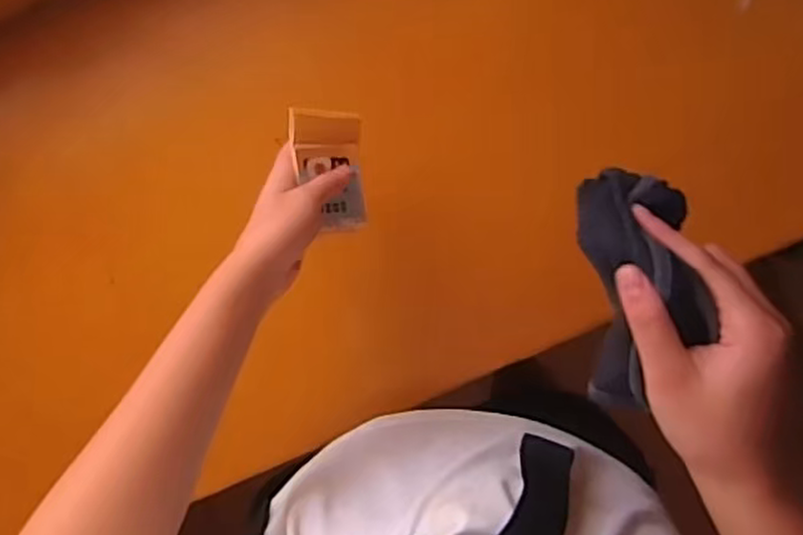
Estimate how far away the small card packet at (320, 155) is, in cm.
54.1
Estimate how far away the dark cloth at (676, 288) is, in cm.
38.1
